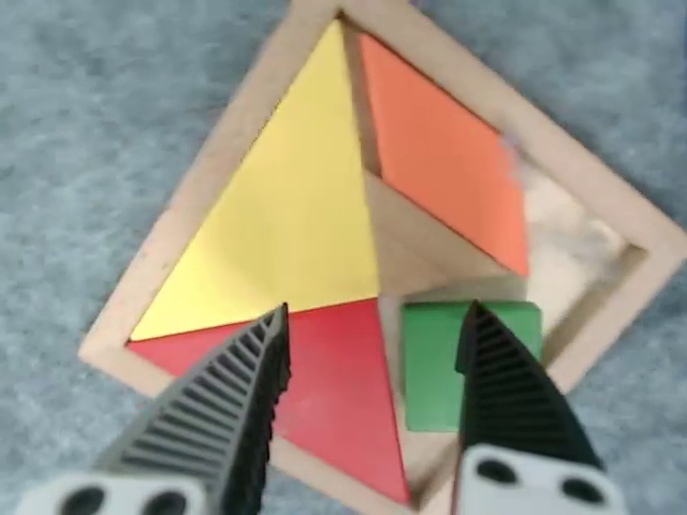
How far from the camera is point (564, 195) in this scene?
0.132m

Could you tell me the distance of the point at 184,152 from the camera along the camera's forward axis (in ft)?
0.424

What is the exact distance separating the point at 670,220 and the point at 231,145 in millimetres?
116

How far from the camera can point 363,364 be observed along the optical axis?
0.138 meters

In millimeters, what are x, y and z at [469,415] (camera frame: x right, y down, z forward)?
(23, 28, 87)

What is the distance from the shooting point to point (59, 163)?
0.424 feet

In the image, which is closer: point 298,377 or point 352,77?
point 352,77

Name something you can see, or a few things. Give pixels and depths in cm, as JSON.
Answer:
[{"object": "tray", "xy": [203, 192], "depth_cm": 12.2}]

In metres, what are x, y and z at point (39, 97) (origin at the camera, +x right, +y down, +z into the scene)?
(-0.077, -0.041, 0.124)

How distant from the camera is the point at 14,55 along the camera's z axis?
12.2cm

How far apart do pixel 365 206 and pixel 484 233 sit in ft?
0.109

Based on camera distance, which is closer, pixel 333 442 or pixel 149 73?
pixel 149 73

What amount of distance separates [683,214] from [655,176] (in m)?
0.015

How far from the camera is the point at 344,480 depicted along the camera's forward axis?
0.147 meters

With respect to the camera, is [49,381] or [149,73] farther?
[49,381]

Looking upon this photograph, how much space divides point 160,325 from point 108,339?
0.048 feet

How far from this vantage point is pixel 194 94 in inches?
4.95

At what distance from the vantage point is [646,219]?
0.419 ft
